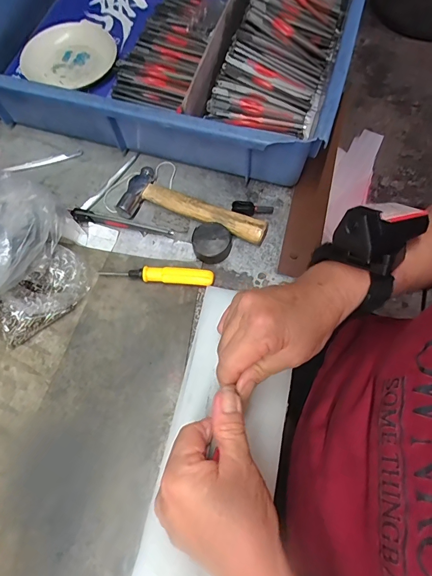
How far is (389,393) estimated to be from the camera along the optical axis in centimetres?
25.0

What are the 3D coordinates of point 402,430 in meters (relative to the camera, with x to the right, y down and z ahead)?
(0.114, 0.088, 0.230)

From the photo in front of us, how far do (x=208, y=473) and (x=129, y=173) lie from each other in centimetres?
33.0

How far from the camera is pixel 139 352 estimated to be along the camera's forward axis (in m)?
0.353

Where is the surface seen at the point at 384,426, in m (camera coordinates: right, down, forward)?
(0.110, 0.091, 0.245)

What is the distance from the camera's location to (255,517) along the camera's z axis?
0.699 feet

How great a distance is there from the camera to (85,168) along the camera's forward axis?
439 millimetres

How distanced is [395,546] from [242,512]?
9.0cm

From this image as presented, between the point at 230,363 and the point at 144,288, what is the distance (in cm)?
14.8

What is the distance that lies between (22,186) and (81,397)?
0.194m

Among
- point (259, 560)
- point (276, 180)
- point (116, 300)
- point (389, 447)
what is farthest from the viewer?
point (276, 180)

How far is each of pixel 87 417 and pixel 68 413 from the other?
0.018 metres

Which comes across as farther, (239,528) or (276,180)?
(276,180)

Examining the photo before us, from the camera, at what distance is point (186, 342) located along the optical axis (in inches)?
13.89

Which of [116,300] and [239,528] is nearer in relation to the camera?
[239,528]

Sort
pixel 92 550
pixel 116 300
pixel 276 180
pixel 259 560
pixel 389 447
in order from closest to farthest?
pixel 259 560, pixel 389 447, pixel 92 550, pixel 116 300, pixel 276 180

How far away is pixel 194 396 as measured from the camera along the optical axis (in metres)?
0.328

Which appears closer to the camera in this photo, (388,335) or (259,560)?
(259,560)

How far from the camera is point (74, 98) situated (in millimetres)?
372

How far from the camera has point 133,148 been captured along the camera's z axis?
437 mm

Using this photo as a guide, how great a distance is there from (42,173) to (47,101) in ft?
0.267

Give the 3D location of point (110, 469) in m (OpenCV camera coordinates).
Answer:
(-0.089, 0.153, 0.314)

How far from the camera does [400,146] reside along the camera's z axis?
1.285 metres
